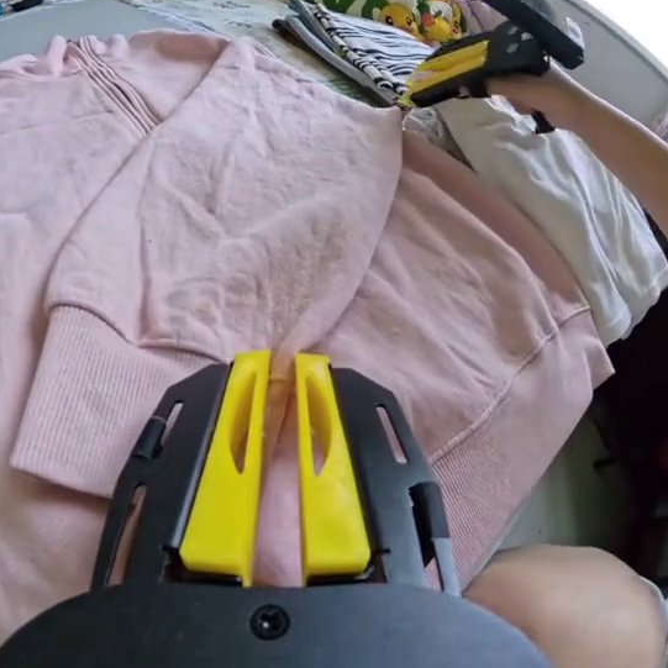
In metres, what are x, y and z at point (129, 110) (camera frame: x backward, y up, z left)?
(-0.283, 0.245, 0.209)

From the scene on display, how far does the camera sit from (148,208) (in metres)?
0.22

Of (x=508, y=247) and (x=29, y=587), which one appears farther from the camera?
(x=508, y=247)

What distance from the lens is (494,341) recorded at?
275 millimetres

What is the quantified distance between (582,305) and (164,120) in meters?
0.49

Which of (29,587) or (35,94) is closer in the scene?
(29,587)

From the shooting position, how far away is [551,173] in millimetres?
353

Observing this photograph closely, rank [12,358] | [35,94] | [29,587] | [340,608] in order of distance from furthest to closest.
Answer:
[35,94] → [12,358] → [29,587] → [340,608]

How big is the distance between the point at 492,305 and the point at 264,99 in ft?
1.10

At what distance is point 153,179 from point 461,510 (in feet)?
1.05

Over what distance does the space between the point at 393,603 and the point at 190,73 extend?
0.54 meters

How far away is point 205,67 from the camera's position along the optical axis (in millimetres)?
378

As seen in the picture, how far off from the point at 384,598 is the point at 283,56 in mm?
764

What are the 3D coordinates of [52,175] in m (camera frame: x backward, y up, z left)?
(-0.211, 0.139, 0.231)

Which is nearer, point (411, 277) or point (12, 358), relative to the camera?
point (12, 358)

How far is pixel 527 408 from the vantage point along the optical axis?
0.25 m

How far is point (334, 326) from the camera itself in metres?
0.22

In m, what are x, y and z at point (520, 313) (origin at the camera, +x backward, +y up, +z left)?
(-0.301, 0.020, -0.174)

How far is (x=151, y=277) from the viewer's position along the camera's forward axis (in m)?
0.19

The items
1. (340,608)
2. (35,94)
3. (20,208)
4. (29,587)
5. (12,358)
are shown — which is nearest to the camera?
(340,608)

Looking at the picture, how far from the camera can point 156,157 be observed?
0.808 ft

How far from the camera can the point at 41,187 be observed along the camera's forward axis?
0.660 feet

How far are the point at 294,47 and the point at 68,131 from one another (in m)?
0.55
